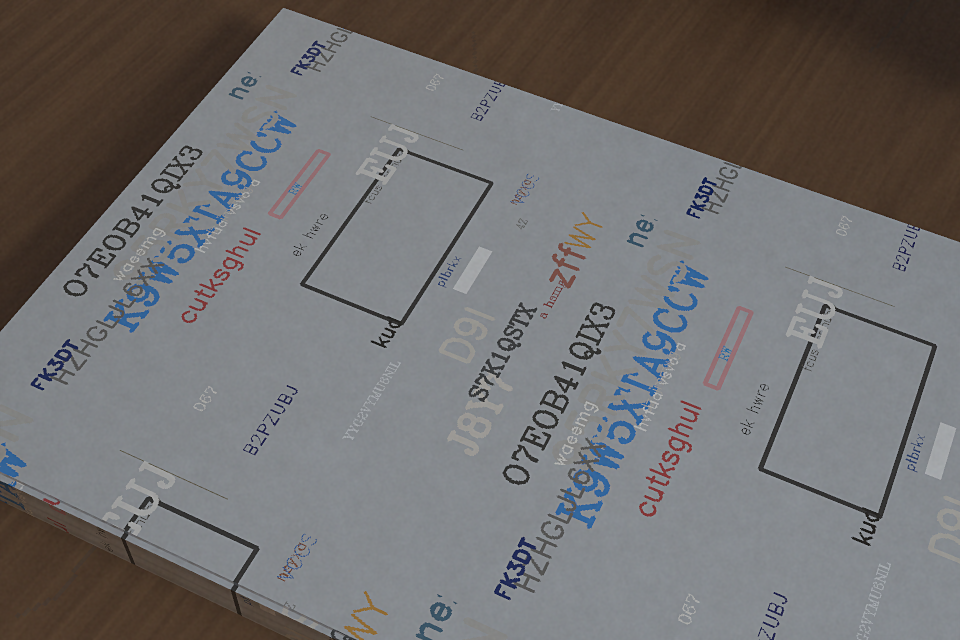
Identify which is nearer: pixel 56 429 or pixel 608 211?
pixel 56 429

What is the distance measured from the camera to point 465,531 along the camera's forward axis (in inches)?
8.19

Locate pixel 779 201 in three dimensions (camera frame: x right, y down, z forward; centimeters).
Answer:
(5.8, -2.3, 25.3)

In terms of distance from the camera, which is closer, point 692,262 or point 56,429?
point 56,429

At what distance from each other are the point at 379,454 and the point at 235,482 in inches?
0.94

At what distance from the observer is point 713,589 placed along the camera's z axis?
0.203 meters

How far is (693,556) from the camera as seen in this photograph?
0.207 metres

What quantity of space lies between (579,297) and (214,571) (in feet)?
0.266

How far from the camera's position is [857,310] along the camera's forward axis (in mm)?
237

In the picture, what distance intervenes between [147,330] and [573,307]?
76 millimetres

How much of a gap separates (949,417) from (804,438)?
26mm

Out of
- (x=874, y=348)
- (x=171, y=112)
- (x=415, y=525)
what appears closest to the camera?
(x=415, y=525)

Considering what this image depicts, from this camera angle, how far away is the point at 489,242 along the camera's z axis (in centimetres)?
24.4

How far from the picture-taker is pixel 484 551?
0.206 m

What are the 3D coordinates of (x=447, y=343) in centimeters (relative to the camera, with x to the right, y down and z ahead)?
(-0.6, 0.4, 23.0)

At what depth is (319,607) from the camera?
20.0cm

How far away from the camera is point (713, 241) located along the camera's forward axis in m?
0.246

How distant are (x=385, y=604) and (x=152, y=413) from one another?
0.053m

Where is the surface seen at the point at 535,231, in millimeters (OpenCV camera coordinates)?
(10, -17, 246)

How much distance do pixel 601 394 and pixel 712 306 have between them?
29 millimetres

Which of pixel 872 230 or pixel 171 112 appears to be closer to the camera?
pixel 872 230

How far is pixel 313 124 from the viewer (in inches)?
10.30

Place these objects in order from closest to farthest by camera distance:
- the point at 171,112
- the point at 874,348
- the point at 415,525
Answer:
the point at 415,525, the point at 874,348, the point at 171,112
